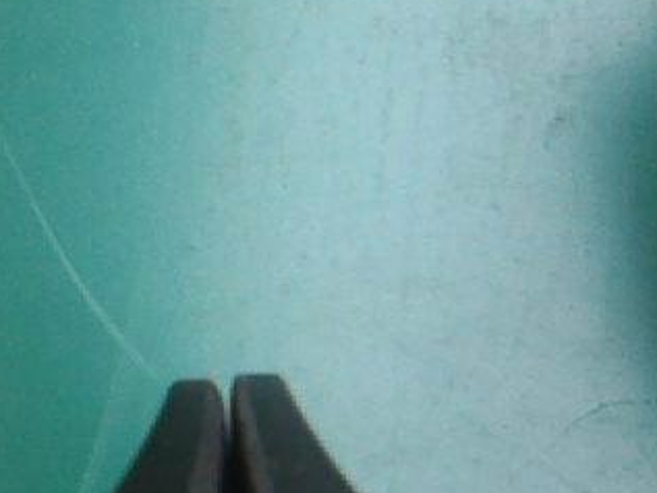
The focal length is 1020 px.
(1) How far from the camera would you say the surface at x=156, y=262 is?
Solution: The surface at x=156, y=262 appears at a camera distance of 0.310 m.
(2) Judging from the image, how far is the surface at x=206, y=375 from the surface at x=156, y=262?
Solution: The direct distance between the surface at x=206, y=375 and the surface at x=156, y=262 works out to 0.038 m.
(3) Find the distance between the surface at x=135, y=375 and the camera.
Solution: The depth at the surface at x=135, y=375 is 0.305 m.
